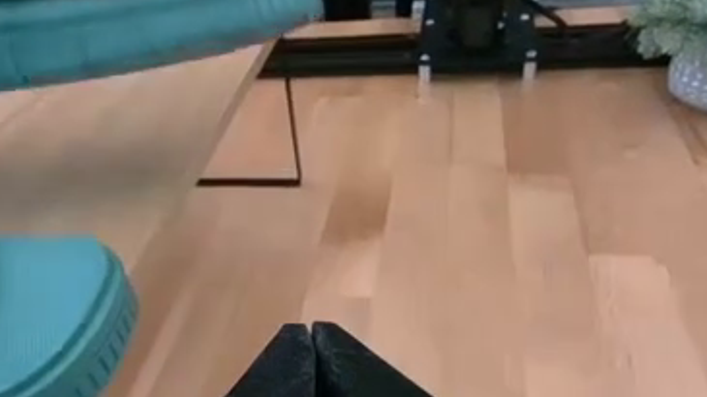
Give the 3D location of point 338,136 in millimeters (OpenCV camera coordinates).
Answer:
(-18, -60, 625)

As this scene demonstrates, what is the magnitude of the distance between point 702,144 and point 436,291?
0.939ft

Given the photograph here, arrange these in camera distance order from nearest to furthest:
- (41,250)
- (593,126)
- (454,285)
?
(41,250) < (454,285) < (593,126)

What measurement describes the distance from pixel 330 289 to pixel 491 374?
12.3cm

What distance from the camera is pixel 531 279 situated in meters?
0.442

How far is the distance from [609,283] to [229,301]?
253 mm

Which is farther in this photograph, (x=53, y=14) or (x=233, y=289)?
(x=233, y=289)

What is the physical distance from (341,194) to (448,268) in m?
0.126

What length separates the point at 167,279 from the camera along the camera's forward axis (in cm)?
45.7

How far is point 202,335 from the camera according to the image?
0.407 meters

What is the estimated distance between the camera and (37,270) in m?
0.200

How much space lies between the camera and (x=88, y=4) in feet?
0.786

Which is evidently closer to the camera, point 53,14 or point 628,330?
point 53,14

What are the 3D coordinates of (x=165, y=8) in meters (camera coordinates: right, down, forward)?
(-0.076, -0.076, 0.249)

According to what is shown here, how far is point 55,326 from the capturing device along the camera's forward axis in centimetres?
17.5

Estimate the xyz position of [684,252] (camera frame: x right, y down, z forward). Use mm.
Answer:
(219, 38, 458)

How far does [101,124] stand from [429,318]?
0.238 m

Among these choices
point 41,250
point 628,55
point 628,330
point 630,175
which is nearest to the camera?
point 41,250

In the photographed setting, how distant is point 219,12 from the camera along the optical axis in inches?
10.12

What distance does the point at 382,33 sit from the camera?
814 mm

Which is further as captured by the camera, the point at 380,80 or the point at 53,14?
the point at 380,80

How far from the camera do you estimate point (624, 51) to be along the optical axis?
0.698m

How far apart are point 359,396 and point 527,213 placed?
0.447 m
